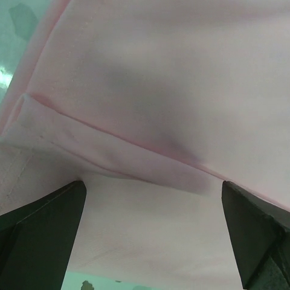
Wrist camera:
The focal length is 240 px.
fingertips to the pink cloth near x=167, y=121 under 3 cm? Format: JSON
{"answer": false}

